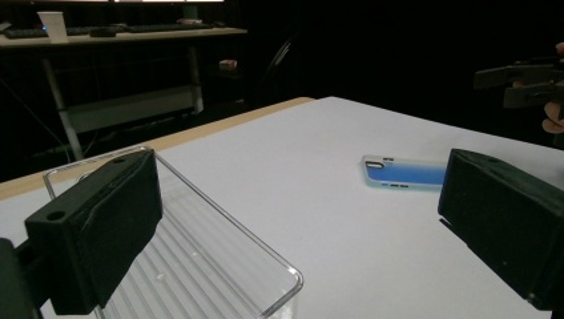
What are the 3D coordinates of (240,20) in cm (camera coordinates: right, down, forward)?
(-21.6, -73.0, 151.1)

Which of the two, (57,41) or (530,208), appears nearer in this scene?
(530,208)

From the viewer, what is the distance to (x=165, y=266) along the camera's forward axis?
0.269m

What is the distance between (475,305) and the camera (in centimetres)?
23.8

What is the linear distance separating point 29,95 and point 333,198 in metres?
1.921

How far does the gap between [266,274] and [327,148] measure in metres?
0.281

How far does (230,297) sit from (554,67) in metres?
0.464

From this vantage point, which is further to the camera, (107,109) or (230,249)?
(107,109)

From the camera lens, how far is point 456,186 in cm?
8.4

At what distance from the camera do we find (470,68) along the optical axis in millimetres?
956

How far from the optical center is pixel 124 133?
6.795 feet

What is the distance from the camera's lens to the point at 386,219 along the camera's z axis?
1.095 feet

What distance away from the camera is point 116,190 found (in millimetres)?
70

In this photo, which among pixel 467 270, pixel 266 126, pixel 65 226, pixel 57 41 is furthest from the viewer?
pixel 57 41

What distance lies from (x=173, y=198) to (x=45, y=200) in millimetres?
159

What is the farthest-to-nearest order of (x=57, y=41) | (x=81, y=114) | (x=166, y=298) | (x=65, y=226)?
1. (x=81, y=114)
2. (x=57, y=41)
3. (x=166, y=298)
4. (x=65, y=226)

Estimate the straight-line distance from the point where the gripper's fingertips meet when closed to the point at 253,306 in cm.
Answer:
17.0

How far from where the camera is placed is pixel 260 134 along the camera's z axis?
546mm

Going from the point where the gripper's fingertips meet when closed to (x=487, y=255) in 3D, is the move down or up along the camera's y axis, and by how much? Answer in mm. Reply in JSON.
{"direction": "down", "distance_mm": 18}

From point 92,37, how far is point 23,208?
1.053 m

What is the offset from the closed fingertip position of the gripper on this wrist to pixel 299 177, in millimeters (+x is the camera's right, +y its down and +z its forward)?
(17, 18, 300)

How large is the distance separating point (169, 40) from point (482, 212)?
50.63 inches

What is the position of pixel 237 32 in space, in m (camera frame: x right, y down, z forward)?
(-0.210, -0.608, 1.377)

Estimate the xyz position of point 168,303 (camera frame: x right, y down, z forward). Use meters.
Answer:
(-0.093, 0.119, 0.236)

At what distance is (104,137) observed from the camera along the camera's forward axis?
78.29 inches

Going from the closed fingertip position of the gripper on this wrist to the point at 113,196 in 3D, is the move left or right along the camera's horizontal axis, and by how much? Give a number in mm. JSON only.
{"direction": "left", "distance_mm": 50}
